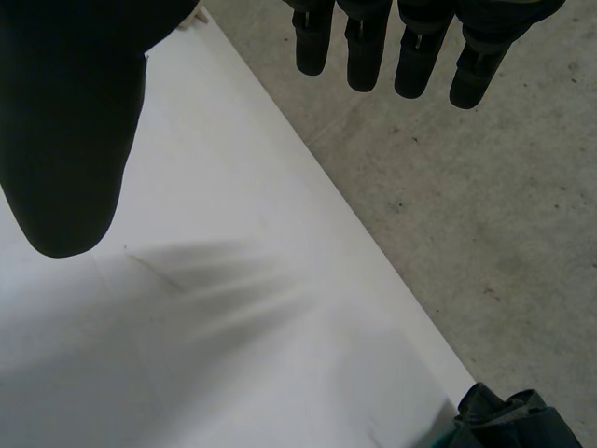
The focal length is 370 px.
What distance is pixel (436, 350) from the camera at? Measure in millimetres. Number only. 553
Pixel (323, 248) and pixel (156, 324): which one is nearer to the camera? pixel (156, 324)
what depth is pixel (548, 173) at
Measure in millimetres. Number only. 558
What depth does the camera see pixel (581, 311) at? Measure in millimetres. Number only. 541
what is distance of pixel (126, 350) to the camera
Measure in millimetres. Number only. 185
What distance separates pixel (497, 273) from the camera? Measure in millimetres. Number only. 591
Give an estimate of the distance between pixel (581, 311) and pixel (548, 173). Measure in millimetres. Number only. 211
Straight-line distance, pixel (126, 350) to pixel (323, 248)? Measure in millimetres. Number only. 299
